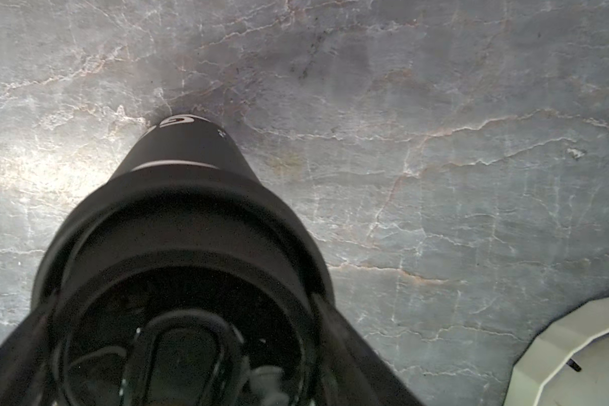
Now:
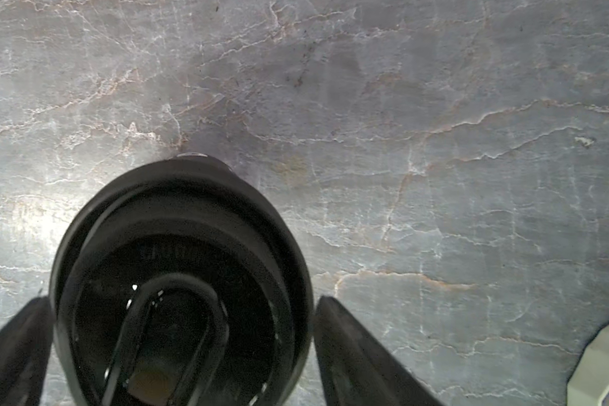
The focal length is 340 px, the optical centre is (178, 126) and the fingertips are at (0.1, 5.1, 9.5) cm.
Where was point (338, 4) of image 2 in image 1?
out of view
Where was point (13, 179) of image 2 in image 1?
out of view
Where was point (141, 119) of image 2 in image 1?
[130, 103]
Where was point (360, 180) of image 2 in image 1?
[354, 178]
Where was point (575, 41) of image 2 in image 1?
[589, 52]
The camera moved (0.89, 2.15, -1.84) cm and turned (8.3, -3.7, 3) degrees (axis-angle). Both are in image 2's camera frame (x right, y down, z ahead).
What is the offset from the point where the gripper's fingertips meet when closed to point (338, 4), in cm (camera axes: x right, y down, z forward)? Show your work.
In image 1: out of view, so can't triangulate
Depth by eye ≈ 20.5 cm
Right of the camera ≈ 9.6 cm
Down from the camera ≈ -6.8 cm
From the fingertips = (right, down, depth) − fingertips = (9.6, -6.8, 20.5) − (0.1, 5.1, 9.5) = (9.5, -11.9, 11.0) cm
Between the fingers? no
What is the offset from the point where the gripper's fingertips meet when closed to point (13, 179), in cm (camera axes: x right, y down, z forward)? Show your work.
In image 1: out of view, so can't triangulate
Depth by eye ≈ 23.2 cm
Right of the camera ≈ -11.3 cm
Down from the camera ≈ 3.4 cm
From the fingertips = (right, down, depth) − fingertips = (-11.3, 3.4, 23.2) − (0.1, 5.1, 9.5) = (-11.4, -1.7, 13.7) cm
Between the fingers? no
